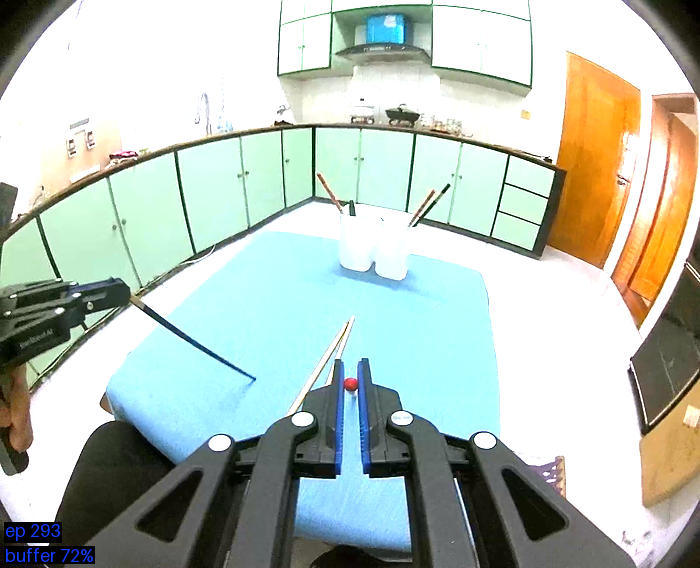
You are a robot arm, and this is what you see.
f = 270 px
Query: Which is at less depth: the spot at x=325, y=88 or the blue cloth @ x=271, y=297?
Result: The blue cloth @ x=271, y=297
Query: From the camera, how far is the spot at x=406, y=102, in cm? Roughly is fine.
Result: 203 centimeters
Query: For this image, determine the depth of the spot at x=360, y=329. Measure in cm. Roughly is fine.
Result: 43 centimeters
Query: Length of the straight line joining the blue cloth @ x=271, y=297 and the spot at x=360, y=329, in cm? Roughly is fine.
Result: 18 centimeters
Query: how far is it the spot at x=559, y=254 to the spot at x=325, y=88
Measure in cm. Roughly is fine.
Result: 295 centimeters
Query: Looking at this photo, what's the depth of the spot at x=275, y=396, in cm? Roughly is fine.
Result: 32 centimeters
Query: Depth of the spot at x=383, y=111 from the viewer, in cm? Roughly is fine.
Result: 218 centimeters
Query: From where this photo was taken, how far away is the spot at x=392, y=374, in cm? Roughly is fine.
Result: 36 centimeters
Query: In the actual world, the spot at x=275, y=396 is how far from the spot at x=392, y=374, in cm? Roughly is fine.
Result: 16 centimeters
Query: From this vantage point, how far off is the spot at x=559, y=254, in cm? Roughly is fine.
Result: 196 centimeters
